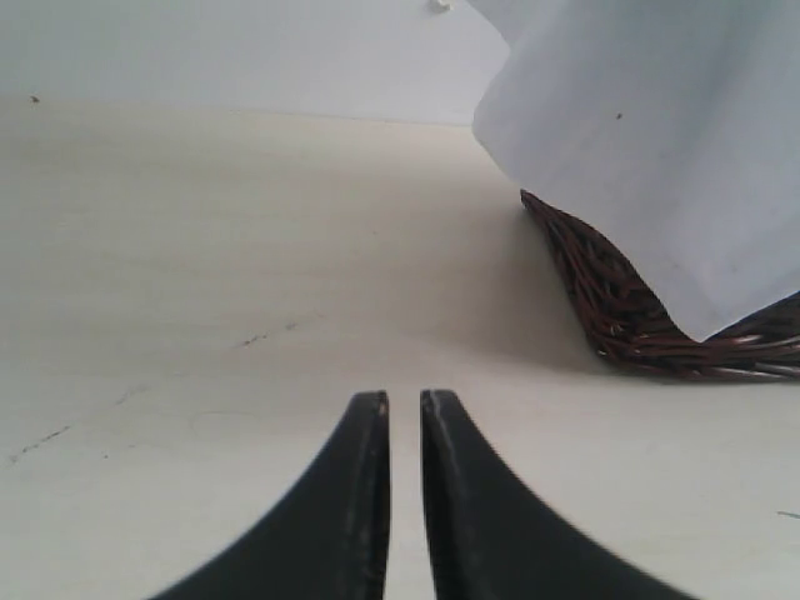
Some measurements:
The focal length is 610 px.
Operator: Quick sanity check: is the basket at pixel (x=611, y=301) closer than 0.21 m to the end effector tips?
Robot: nope
